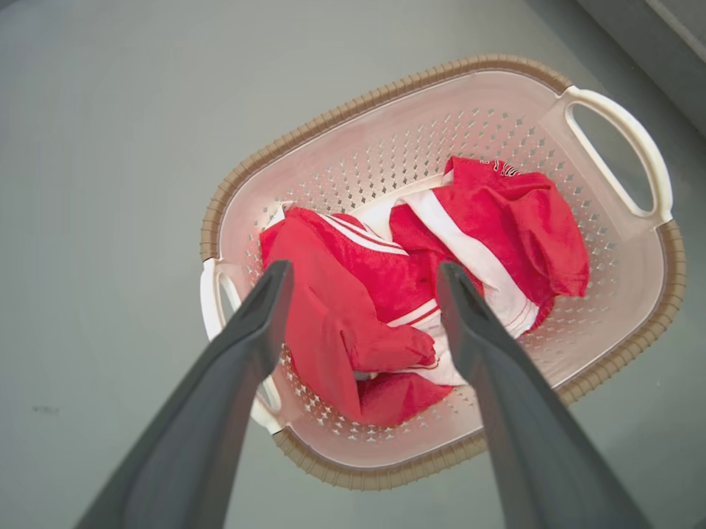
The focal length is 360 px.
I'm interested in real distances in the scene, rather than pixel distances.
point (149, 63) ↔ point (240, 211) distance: 331 mm
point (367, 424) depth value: 279 mm
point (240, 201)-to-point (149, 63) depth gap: 177 mm
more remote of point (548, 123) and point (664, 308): point (548, 123)
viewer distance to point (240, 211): 280 mm
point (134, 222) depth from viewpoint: 415 mm
